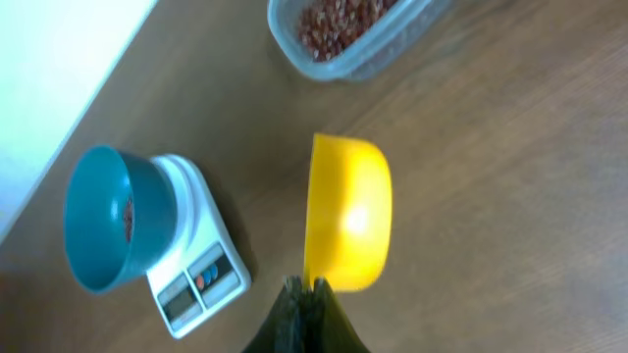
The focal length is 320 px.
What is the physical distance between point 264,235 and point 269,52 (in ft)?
0.712

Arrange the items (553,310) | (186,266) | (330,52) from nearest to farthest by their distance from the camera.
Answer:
1. (553,310)
2. (330,52)
3. (186,266)

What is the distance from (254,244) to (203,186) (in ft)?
0.328

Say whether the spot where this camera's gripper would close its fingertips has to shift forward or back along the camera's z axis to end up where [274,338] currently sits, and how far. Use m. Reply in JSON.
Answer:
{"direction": "back", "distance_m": 0.035}

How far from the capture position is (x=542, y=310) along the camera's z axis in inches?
8.80

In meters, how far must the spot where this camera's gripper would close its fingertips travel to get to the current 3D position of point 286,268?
0.257

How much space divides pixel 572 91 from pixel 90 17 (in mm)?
632

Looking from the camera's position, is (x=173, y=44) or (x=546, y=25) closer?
(x=546, y=25)

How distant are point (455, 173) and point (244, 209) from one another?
235mm

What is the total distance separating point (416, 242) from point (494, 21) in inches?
7.58

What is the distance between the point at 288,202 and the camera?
0.347 metres

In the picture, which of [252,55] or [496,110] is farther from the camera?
[252,55]

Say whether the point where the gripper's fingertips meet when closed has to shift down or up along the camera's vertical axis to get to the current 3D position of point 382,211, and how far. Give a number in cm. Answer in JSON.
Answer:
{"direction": "up", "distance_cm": 2.3}

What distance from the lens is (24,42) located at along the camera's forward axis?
1.596 feet

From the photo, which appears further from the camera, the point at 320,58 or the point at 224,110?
the point at 224,110

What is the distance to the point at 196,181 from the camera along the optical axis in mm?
396

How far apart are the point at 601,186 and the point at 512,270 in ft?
0.264

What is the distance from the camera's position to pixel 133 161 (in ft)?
1.162

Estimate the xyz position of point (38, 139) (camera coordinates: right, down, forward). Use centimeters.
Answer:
(-54.8, -7.3, 63.4)

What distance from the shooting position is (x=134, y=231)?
1.044 feet

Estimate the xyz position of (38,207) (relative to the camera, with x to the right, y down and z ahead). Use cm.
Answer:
(-61.0, 7.0, 70.6)

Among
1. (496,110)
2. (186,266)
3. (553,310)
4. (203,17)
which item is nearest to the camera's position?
(553,310)

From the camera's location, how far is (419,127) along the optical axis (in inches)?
11.01

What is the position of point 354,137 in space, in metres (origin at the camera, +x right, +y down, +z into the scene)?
(0.042, -0.037, 0.312)

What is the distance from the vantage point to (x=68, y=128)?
64.7cm

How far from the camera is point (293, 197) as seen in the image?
13.55 inches

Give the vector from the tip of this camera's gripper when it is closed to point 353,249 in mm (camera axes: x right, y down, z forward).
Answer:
(14, -10, 12)
